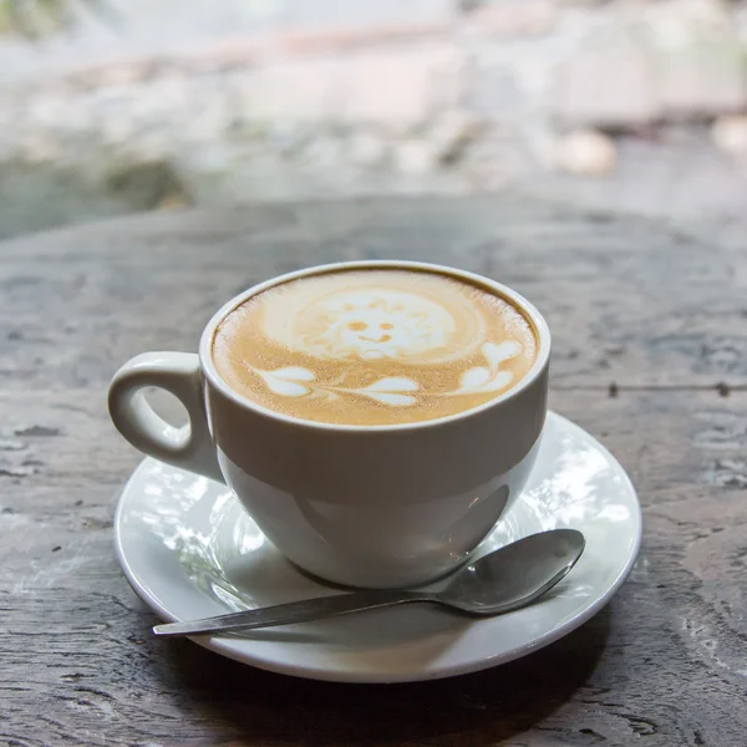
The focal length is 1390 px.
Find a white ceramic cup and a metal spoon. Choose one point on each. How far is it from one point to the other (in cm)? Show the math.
White ceramic cup: pixel (347, 467), depth ≈ 37.1 cm
Metal spoon: pixel (463, 593), depth ≈ 39.0 cm
Offset in the image plane ≈ 4.9 cm
Depth offset = 39.0 − 37.1 = 1.9 cm
Distance = √(offset in the image plane² + depth offset²) = √(4.9² + 1.9²) = 5.3 cm
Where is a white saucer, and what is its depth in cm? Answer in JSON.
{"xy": [395, 641], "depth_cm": 37.1}
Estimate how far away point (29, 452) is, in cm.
48.4
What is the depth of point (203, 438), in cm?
42.2
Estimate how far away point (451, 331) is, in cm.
43.1
